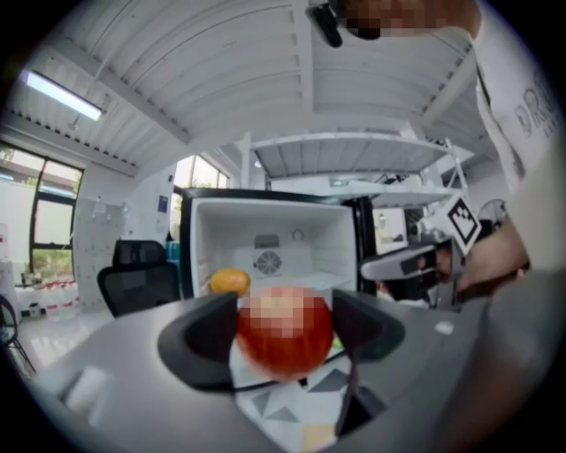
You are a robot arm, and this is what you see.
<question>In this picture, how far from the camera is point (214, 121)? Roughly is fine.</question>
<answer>About 155 centimeters from the camera.</answer>
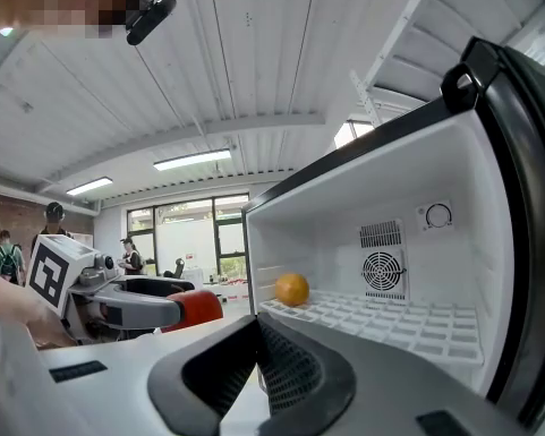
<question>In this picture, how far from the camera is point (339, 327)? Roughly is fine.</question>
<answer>About 20 centimeters from the camera.</answer>
